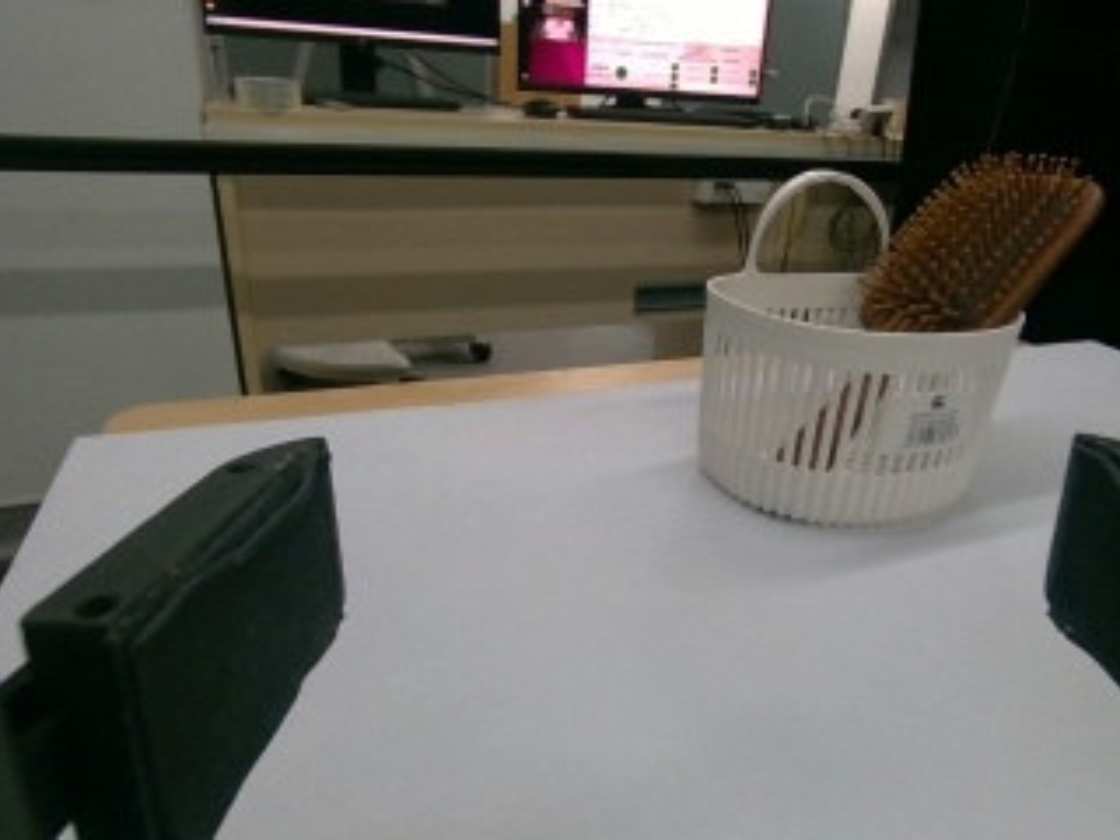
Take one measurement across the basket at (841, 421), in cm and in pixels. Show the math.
Real size ≈ 14.3 cm
Edges: (707, 310), (993, 405)
Apparent size = √((993 − 707)² + (405 − 310)²) = 301 px
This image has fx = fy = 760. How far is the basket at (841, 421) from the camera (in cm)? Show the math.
Distance = focal length × real size / apparent size = 760 × 14.3 / 301 = 36.1 cm
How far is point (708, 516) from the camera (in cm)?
37.4
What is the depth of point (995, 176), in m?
0.399
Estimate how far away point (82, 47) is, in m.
1.101
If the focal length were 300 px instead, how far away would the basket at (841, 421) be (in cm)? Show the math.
Distance = focal length × real size / apparent size = 300 × 14.3 / 301 = 14.3 cm
